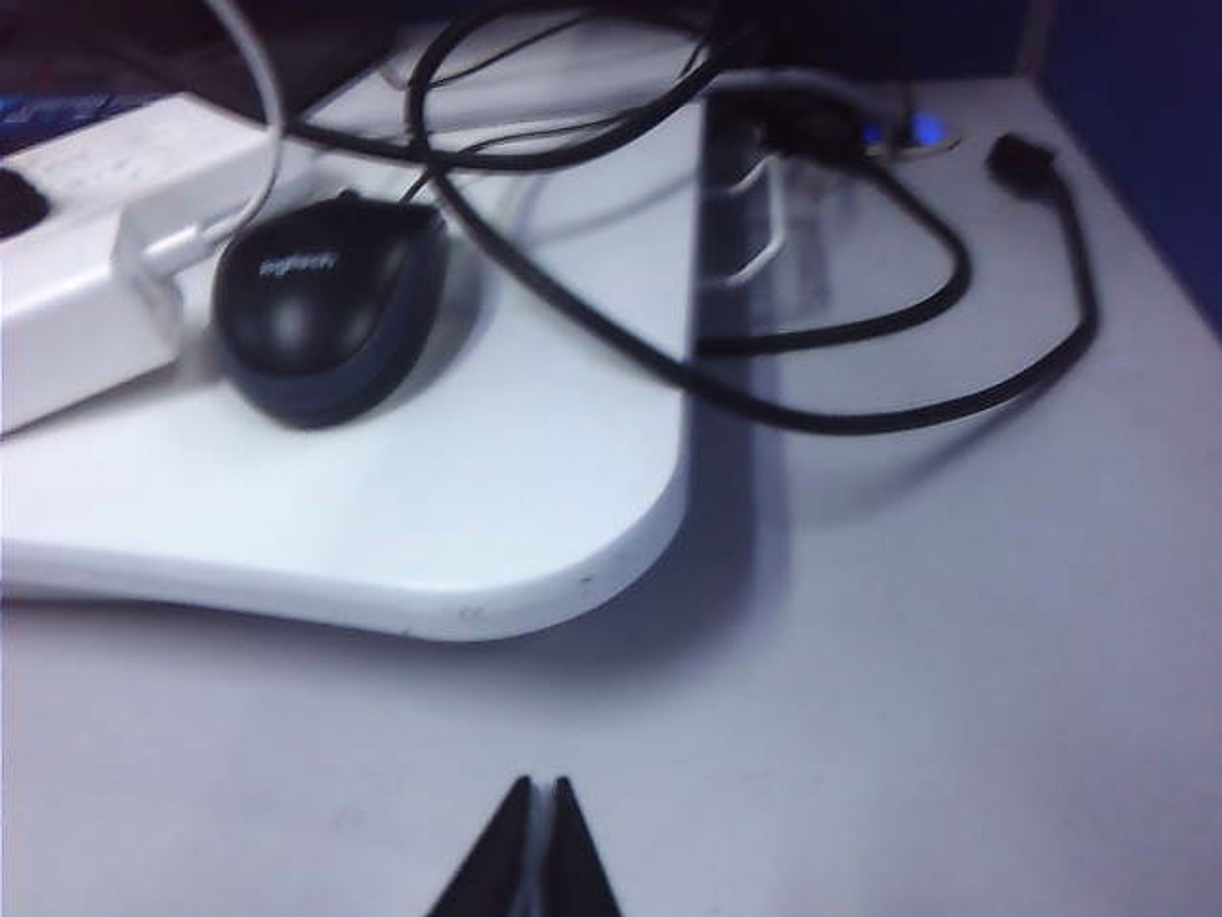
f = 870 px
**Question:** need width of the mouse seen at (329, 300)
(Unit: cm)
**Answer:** Best guess: 6.8 cm.

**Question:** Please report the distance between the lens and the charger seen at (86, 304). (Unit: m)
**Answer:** 0.227 m.

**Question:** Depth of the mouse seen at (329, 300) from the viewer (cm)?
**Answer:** Maybe 22.7 cm.

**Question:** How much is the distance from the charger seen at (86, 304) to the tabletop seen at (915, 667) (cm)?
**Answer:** About 23.6 cm apart.

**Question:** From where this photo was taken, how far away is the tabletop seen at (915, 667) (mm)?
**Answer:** Somewhere near 228 mm.

